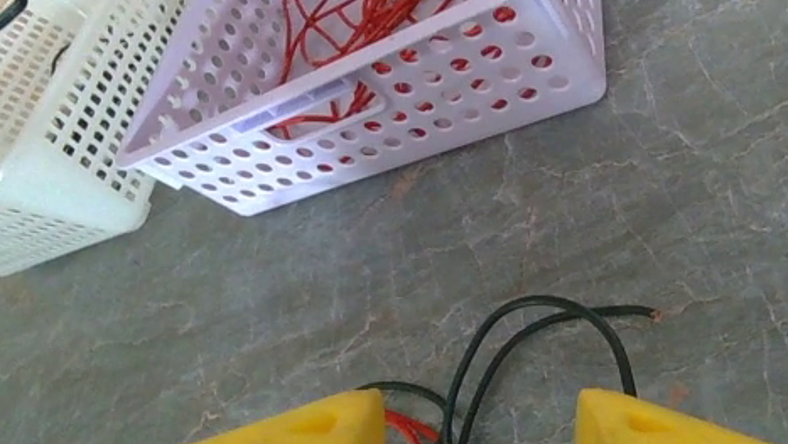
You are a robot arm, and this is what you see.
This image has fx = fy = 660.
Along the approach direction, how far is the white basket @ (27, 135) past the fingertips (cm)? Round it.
~29 centimeters
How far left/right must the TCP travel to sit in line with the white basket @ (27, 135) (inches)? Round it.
left 10 inches
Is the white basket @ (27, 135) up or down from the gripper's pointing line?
down
